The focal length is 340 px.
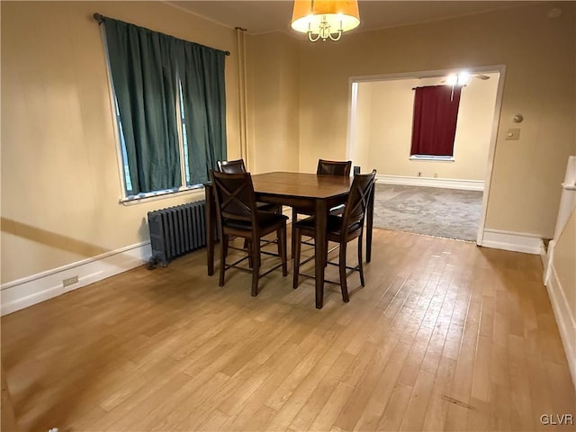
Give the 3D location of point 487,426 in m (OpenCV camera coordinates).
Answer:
(0.91, 0.96, 1.53)

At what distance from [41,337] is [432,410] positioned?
2.37 metres

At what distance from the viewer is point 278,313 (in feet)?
8.14

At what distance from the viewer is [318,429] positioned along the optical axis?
152cm

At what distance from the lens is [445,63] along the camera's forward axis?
384cm

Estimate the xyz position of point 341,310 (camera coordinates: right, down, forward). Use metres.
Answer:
(0.40, 0.71, 2.51)

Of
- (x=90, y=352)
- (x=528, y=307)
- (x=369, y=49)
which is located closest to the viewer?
(x=90, y=352)

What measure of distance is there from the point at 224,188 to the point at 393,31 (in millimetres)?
3025

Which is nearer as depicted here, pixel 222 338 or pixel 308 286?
pixel 222 338

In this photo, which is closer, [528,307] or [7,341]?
[7,341]

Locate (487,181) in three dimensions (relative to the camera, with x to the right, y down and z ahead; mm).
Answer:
(2278, -396, 3832)

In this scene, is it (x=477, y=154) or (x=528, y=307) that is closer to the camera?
(x=528, y=307)

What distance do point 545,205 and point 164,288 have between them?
396cm

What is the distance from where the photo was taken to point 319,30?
221 centimetres

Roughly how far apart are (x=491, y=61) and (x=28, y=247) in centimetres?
469

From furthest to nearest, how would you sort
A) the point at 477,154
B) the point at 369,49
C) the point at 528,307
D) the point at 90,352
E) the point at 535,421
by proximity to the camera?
the point at 477,154, the point at 369,49, the point at 528,307, the point at 90,352, the point at 535,421

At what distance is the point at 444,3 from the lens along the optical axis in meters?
3.34

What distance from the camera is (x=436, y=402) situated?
1.66 m

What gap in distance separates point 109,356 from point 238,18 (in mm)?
3588

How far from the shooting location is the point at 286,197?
258cm

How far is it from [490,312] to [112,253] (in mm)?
3229

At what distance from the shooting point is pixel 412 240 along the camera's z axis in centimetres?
414

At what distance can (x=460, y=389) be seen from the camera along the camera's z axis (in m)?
1.75
